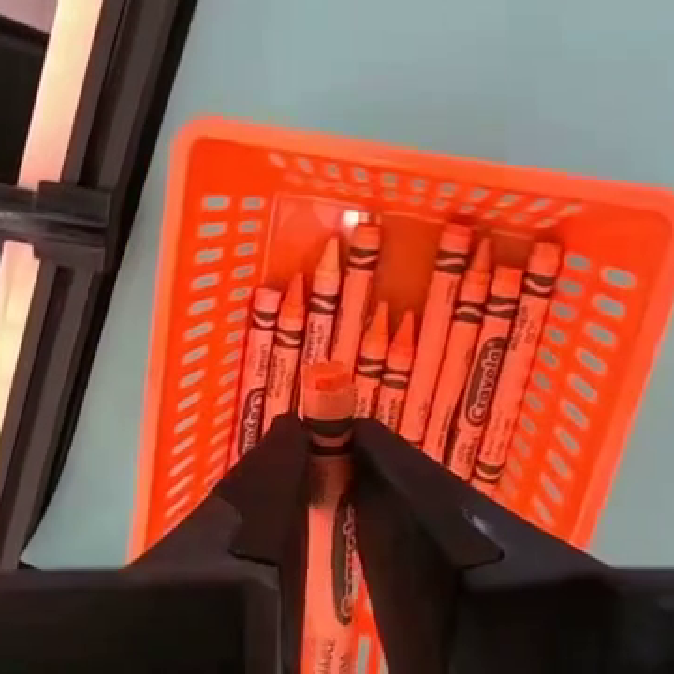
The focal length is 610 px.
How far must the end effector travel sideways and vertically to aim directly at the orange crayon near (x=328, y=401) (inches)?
Aligning the claw with the orange crayon near (x=328, y=401) in the gripper's frame takes 0.0 in left and 0.5 in up.
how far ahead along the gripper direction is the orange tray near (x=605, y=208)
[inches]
Looking down the gripper's axis, the fingertips are behind the orange tray near (x=605, y=208) by 1.3 in.
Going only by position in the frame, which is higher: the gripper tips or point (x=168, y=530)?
In the frame, the gripper tips appear higher than point (x=168, y=530).
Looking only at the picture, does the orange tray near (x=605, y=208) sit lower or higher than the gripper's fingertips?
The orange tray near (x=605, y=208) is higher in the picture.
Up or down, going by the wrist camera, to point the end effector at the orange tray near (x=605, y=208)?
In the wrist camera image, pointing straight at the orange tray near (x=605, y=208) requires the gripper to move up.
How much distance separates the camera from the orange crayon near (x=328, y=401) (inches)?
Along the camera's viewing axis, the orange crayon near (x=328, y=401) is 3.8 in out.
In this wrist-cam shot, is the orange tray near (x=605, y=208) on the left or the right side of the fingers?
From the hand's current position, the orange tray near (x=605, y=208) is to the right.
